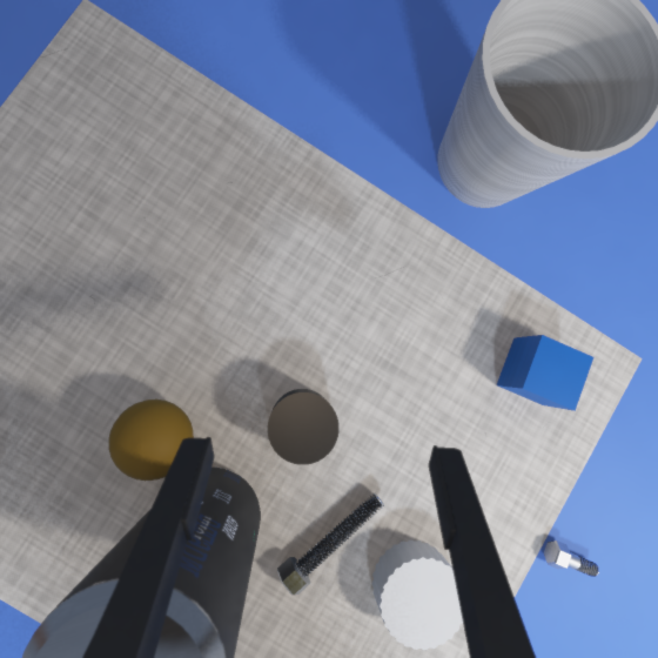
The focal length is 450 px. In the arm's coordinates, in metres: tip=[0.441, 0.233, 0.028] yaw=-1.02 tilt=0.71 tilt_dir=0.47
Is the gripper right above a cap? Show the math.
Cap: at (302, 427)
Spot straight below the gripper: (311, 418)
Gap right in the image: about -0.005 m
Gap up in the image: about -0.004 m
Image right, in the arm's axes = (cos(yaw), sin(yaw)) = (cos(-1.02), sin(-1.02)) = (0.523, -0.852)
Image up, in the arm's axes = (-sin(yaw), cos(yaw)) = (0.852, 0.523)
Move = gap right * image right + gap up * image up = -0.005 * (0.523, -0.852) + (-0.004) * (0.852, 0.523) = (-0.006, 0.002) m
Target = tip + move = (0.441, 0.233) + (-0.006, 0.002) = (0.435, 0.235) m
Length of the move = sqrt((-0.006)^2 + 0.002^2) = 0.006 m
Lined up (within 0.02 m)? 0.006 < 0.02, so yes
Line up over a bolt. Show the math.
Bolt: at (327, 545)
Spot straight below the gripper: (311, 418)
Gap right in the image: about 0.012 m
Gap up in the image: about -0.068 m
Image right, in the arm's axes = (cos(yaw), sin(yaw)) = (cos(-1.02), sin(-1.02)) = (0.523, -0.852)
Image up, in the arm's axes = (-sin(yaw), cos(yaw)) = (0.852, 0.523)
Move = gap right * image right + gap up * image up = 0.012 * (0.523, -0.852) + (-0.068) * (0.852, 0.523) = (-0.052, -0.046) m
Target = tip + move = (0.441, 0.233) + (-0.052, -0.046) = (0.389, 0.187) m
Length of the move = sqrt((-0.052)^2 + (-0.046)^2) = 0.069 m
Lined up already (within 0.02 m)? 0.069 >= 0.02, so no
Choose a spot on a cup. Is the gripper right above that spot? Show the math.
Cup: at (554, 92)
Spot straight below the gripper: (311, 418)
Gap right in the image: about 0.119 m
Gap up in the image: about 0.175 m
Image right, in the arm's axes = (cos(yaw), sin(yaw)) = (cos(-1.02), sin(-1.02)) = (0.523, -0.852)
Image up, in the arm's axes = (-sin(yaw), cos(yaw)) = (0.852, 0.523)
Move = gap right * image right + gap up * image up = 0.119 * (0.523, -0.852) + 0.175 * (0.852, 0.523) = (0.211, -0.010) m
Target = tip + move = (0.441, 0.233) + (0.211, -0.010) = (0.652, 0.223) m
Length of the move = sqrt(0.211^2 + (-0.010)^2) = 0.211 m
Lined up (within 0.02 m)? 0.211 >= 0.02, so no
